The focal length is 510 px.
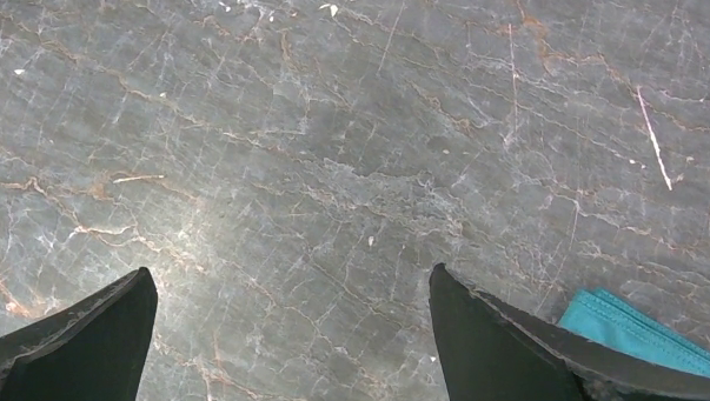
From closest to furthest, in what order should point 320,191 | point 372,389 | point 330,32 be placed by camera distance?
1. point 372,389
2. point 320,191
3. point 330,32

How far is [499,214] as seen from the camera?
12.91 inches

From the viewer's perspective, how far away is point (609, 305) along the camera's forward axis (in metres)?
0.294

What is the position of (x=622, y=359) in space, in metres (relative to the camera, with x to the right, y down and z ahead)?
(0.045, 0.027, 0.090)

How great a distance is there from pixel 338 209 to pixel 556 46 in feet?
0.585

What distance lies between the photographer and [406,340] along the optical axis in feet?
1.017

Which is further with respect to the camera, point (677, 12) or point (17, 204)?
point (677, 12)

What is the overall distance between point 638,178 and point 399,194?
148mm

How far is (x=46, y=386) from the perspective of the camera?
79mm

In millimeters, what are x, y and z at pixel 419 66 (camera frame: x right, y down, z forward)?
(41, -88, 345)

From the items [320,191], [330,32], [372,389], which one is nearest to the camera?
[372,389]

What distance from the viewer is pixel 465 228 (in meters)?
0.325

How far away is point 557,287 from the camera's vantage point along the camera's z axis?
1.053ft

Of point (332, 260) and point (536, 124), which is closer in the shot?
point (332, 260)

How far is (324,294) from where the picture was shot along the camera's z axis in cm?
31.3

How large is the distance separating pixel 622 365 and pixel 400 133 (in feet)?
0.852

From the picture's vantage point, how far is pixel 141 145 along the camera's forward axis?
325 millimetres

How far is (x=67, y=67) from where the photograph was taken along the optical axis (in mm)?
333

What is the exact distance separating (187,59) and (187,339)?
0.610ft

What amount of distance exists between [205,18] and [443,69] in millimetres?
164

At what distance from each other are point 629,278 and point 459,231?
0.104m

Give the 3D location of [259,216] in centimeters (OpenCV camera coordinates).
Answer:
(-6.1, 1.1, 32.0)
